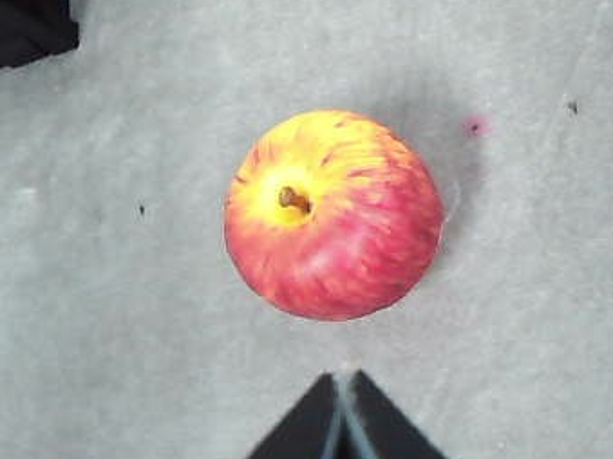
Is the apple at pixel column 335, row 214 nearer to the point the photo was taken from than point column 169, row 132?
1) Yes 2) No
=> 1
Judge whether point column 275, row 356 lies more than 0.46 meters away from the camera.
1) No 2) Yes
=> 1
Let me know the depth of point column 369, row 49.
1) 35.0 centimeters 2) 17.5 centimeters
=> 1
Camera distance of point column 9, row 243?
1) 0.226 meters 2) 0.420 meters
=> 2
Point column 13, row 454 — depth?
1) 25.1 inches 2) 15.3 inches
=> 2
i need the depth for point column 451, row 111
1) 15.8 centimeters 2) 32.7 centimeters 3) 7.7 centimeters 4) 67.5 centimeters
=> 2
